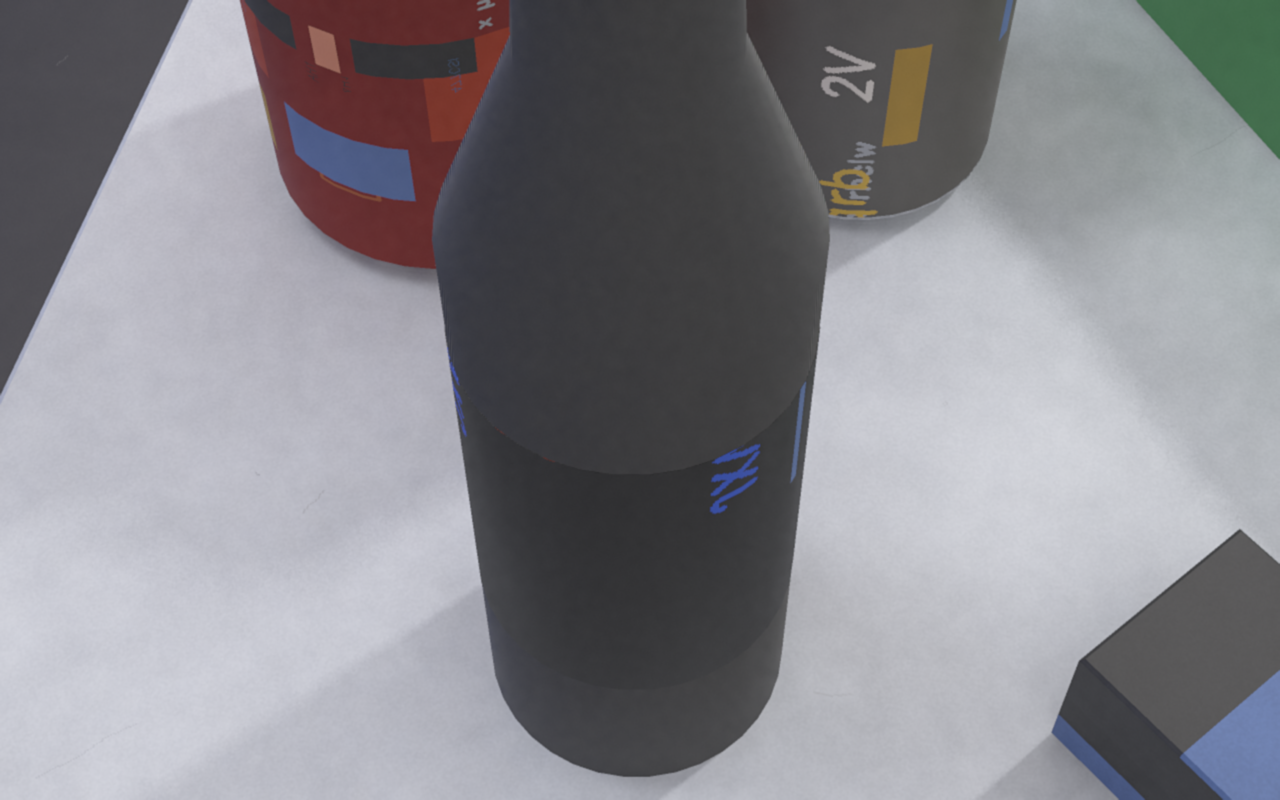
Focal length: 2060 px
[INFO] the point at (371, 724) or the point at (194, 61) farther away: point at (194, 61)
[INFO] the point at (769, 586) range from camera (cm): 36.8
[INFO] range to the point at (567, 364) (cm): 29.3
